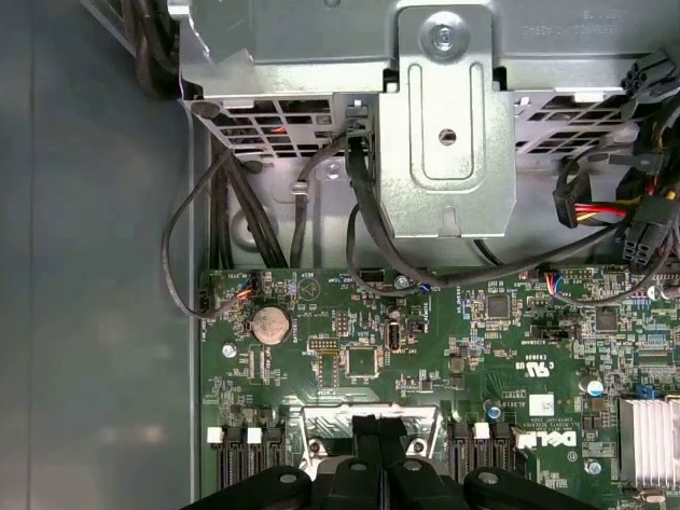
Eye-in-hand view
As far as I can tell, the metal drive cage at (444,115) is 151 millimetres from the camera.
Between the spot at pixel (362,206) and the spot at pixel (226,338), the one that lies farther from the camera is the spot at pixel (226,338).
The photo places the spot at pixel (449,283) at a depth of 216 millimetres.
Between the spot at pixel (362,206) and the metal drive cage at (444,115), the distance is 43 millimetres.
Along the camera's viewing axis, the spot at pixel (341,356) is 230 millimetres out.
